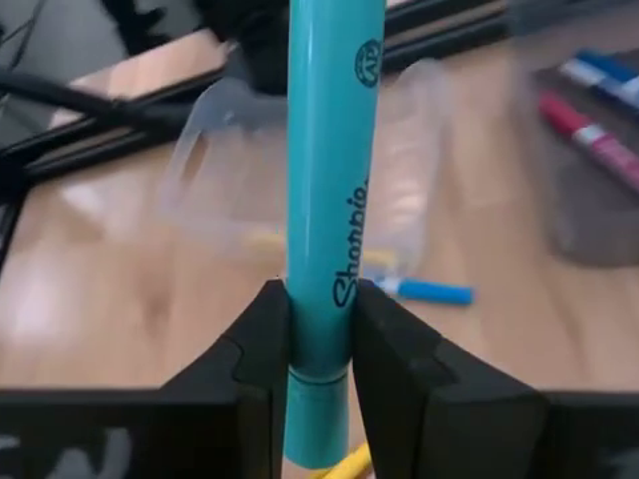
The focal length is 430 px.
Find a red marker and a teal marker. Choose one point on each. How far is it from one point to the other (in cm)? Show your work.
Red marker: at (619, 160), depth ≈ 28.3 cm
Teal marker: at (336, 25), depth ≈ 7.9 cm
Gap across the image ≈ 21.8 cm
Depth gap = 28.3 − 7.9 = 20.4 cm
Straight-line distance = √(gap across the image² + depth gap²) = √(21.8² + 20.4²) = 29.9 cm
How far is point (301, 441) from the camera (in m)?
0.105
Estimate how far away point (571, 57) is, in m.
0.342
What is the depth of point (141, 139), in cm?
47.5
